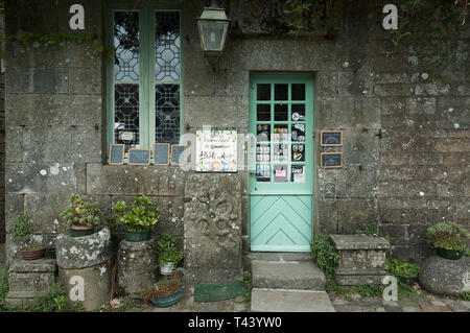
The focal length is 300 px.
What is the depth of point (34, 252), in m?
3.451
